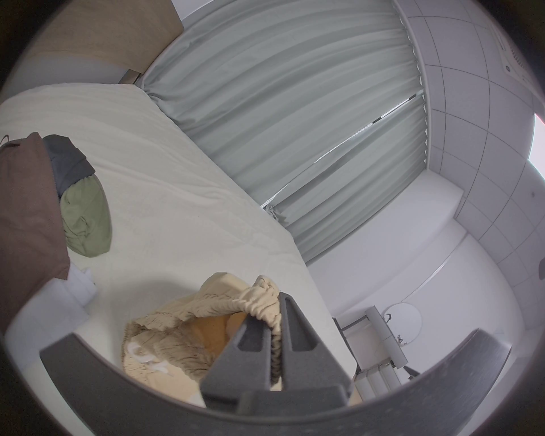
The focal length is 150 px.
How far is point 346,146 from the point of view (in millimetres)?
1228

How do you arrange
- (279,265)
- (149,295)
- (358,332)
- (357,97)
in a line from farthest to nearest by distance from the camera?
1. (358,332)
2. (357,97)
3. (279,265)
4. (149,295)

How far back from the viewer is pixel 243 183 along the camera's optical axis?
1233 millimetres

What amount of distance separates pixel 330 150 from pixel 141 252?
145.6 centimetres

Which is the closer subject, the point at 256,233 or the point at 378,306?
the point at 256,233

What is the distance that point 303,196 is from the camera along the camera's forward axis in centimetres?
142.6

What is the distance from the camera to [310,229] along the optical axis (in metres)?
1.827

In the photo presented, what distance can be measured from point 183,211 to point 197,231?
7.7 cm

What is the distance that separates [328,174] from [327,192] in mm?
204

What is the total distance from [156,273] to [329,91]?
1449 millimetres

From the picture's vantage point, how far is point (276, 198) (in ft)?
4.661

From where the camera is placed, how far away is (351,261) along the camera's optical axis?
1.910 m

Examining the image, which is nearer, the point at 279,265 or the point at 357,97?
the point at 279,265

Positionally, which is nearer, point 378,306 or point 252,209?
point 252,209

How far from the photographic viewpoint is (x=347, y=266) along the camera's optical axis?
6.273 ft

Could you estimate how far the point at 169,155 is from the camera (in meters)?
0.518

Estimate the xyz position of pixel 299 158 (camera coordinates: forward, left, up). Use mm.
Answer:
(1206, -236, 513)

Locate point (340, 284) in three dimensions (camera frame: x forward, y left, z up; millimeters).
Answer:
(1860, -964, -932)

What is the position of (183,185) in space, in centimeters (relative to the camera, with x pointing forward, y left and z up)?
(49.9, 33.5, 12.4)

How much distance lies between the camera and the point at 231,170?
1.136 meters

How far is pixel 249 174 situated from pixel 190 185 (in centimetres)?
71.5

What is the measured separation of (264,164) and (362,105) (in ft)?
3.514

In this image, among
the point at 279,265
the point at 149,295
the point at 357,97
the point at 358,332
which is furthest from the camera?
the point at 358,332
